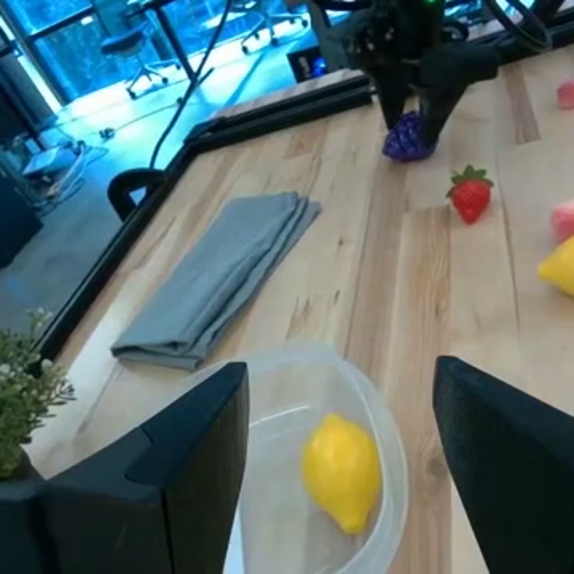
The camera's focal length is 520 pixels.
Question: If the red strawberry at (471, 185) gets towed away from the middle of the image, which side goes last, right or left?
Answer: left

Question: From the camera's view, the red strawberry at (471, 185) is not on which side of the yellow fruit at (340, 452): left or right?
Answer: left

